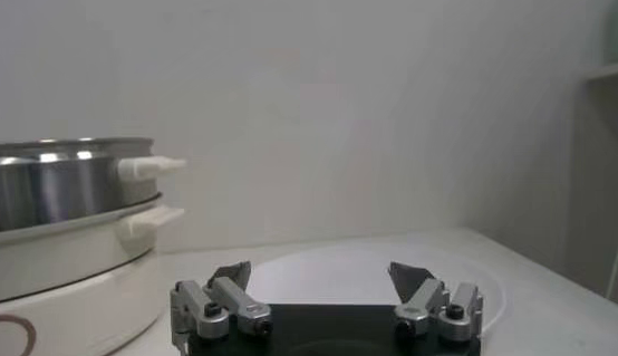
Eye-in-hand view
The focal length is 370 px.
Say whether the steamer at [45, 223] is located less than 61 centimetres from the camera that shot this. Yes.
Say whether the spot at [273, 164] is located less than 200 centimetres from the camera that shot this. Yes.
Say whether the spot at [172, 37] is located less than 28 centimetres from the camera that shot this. No.
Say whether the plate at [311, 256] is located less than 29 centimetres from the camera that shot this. No.
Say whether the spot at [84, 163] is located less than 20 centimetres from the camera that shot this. No.
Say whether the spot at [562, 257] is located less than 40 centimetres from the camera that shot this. No.
